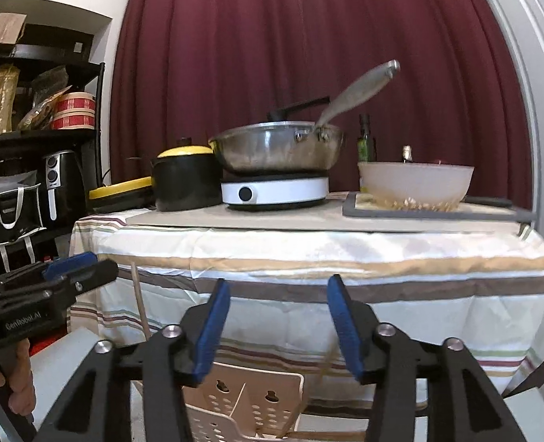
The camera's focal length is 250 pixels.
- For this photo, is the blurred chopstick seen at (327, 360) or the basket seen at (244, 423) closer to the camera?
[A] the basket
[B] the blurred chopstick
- A
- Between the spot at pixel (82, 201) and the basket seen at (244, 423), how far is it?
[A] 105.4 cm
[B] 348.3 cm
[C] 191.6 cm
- A
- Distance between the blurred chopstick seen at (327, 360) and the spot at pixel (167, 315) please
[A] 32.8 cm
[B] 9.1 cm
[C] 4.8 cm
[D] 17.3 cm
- A
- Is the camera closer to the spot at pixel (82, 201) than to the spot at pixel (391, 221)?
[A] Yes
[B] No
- B
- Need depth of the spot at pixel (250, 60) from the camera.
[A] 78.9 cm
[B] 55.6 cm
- A
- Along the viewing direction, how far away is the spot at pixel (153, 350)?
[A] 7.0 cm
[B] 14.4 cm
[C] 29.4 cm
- A
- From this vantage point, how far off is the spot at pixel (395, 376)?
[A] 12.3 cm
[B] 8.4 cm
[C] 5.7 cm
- C
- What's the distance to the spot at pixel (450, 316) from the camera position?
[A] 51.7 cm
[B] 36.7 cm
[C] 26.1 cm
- C
